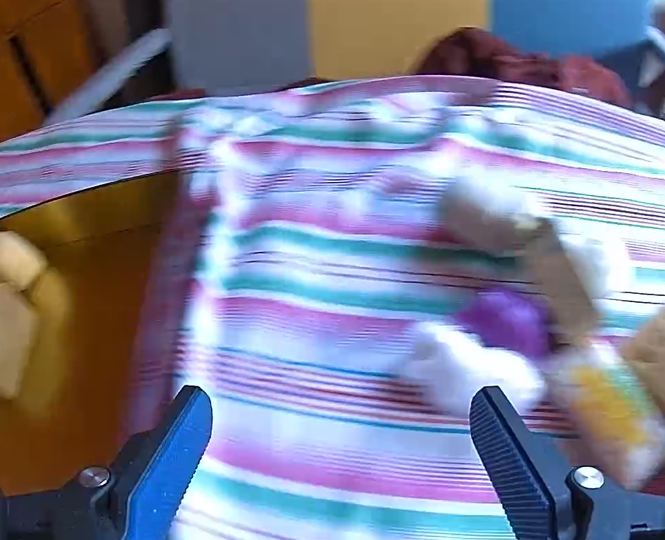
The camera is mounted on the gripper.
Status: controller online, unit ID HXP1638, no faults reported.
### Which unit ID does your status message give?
Unit ID HXP1638

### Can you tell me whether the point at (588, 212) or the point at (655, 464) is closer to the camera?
The point at (655, 464).

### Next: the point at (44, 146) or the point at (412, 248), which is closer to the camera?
The point at (412, 248) is closer to the camera.

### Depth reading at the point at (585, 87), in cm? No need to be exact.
Maybe 46 centimetres.

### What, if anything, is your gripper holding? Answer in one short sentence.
Nothing is held between the gripper's fingers.

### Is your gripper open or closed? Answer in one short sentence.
The gripper is open.

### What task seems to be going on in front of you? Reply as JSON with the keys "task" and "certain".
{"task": "possibly sorting or moving small items on a cloth-covered surface", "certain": false}

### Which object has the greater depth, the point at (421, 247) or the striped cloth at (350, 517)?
The point at (421, 247) is more distant.

